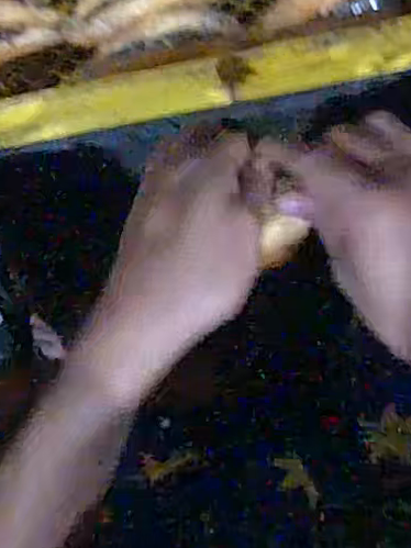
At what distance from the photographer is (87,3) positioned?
0.495 meters

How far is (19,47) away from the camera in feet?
1.740

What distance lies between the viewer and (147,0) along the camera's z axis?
19.58 inches

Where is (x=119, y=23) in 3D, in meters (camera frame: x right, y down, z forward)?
(-0.071, -0.206, 0.502)

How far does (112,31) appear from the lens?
1.653 ft

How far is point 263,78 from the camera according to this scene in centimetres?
54.9

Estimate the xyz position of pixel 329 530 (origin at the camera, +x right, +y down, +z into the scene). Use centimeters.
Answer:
(5.8, 11.5, 33.0)

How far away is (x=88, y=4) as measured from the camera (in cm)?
49.6

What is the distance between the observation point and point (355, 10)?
0.462 meters

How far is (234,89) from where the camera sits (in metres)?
0.555

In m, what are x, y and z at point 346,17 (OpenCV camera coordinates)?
(0.109, -0.197, 0.466)

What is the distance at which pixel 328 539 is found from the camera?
1.077 ft
